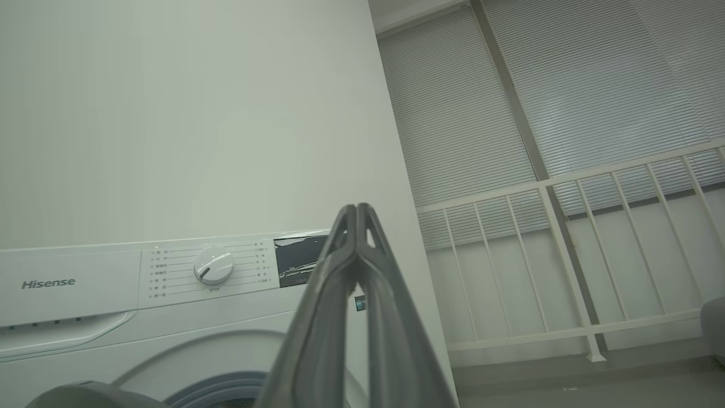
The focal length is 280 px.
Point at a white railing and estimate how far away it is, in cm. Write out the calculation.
Location: (587, 329)
Opposite edges: (570, 174), (606, 332)
Size in the image = sqrt((606 - 570)^2 + (332 - 174)^2) = 162 px
Physical size ≈ 88.8 cm
Depth = focal length * physical size / size in the image = 280 * 88.8 / 162 = 153.5 cm
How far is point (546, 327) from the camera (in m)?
1.583
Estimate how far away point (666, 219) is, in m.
1.420
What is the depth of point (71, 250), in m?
0.355
